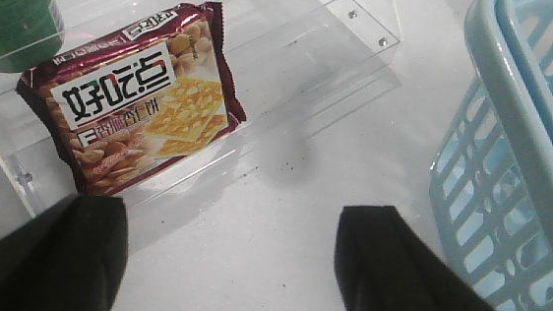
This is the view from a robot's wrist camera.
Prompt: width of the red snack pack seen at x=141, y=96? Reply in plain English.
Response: 0.135 meters, roughly.

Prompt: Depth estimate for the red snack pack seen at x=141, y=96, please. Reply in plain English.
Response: That's 0.340 meters.

